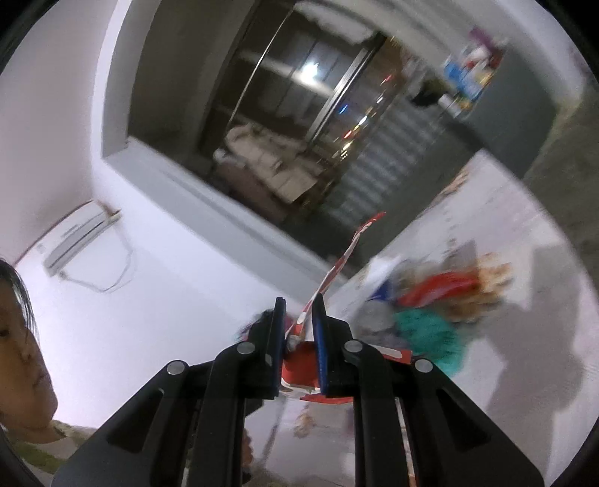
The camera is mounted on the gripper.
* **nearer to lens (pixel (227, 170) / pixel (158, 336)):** pixel (158, 336)
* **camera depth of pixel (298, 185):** 1.96 m
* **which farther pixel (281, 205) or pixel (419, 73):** pixel (281, 205)
